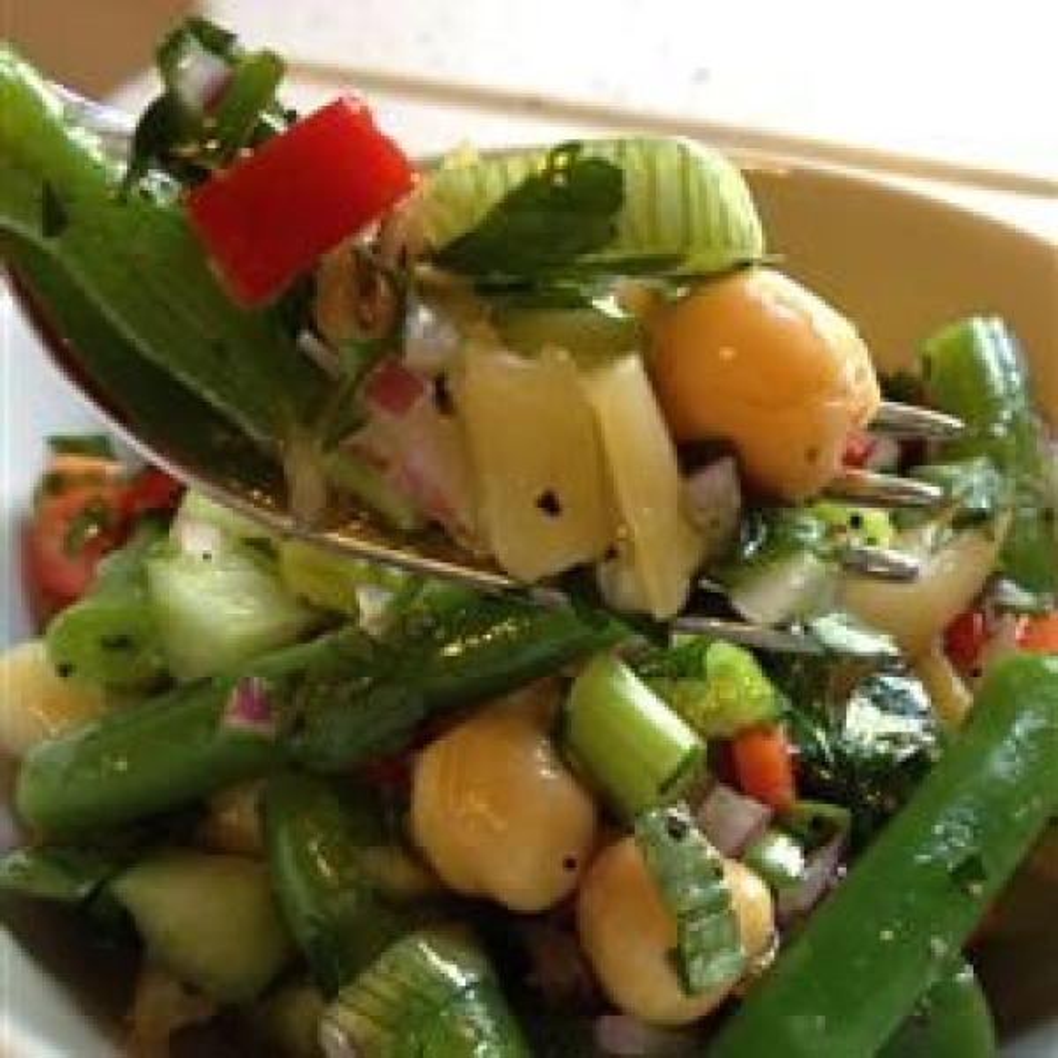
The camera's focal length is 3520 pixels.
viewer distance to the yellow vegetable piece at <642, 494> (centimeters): 20.0
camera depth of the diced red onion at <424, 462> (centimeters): 20.4
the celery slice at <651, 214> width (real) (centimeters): 0.8
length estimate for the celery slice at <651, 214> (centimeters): 1.9
